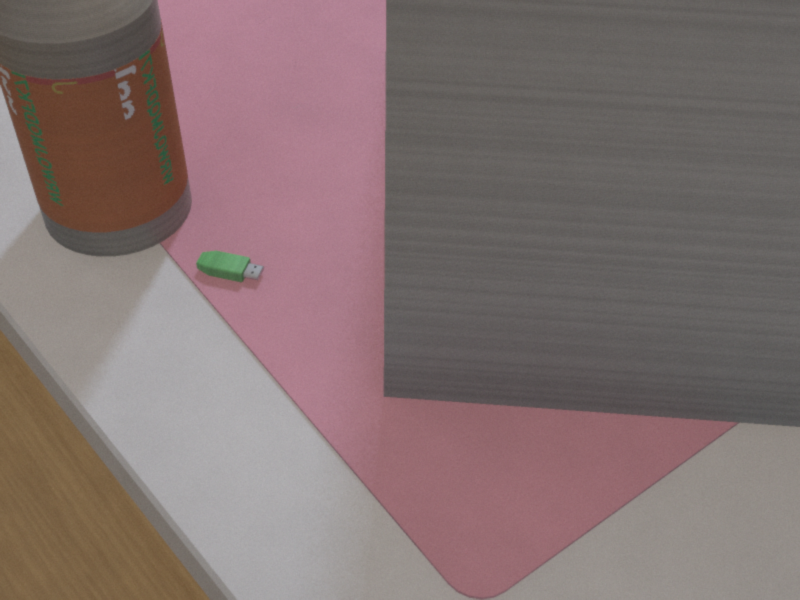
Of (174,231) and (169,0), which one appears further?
(169,0)

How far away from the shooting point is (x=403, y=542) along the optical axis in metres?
0.37

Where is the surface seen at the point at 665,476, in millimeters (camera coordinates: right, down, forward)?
(101, 67, 390)

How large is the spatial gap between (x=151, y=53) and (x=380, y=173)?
0.14m

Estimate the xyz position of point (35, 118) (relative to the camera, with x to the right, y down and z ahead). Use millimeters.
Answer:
(-146, -73, 412)

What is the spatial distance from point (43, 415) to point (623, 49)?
1382mm

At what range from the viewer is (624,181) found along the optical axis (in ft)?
1.06

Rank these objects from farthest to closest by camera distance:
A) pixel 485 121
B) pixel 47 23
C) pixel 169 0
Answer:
pixel 169 0
pixel 47 23
pixel 485 121

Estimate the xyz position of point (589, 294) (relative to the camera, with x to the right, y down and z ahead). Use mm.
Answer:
(66, -2, 360)

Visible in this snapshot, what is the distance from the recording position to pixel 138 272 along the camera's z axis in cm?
46.0

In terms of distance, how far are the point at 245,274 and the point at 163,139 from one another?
6.7 cm

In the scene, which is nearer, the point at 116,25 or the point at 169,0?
the point at 116,25

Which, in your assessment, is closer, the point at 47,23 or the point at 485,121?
the point at 485,121

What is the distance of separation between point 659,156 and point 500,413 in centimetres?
13.4

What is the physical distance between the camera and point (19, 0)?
0.38m

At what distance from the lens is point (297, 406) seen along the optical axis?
0.41 m

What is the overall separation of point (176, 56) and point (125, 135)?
0.17 metres

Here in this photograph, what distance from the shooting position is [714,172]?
317 mm

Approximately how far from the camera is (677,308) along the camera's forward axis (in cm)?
36.2

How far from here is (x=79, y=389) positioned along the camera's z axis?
1.358 ft

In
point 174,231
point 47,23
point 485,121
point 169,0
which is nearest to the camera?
point 485,121

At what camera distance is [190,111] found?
54.0 cm

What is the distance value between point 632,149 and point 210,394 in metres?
0.20
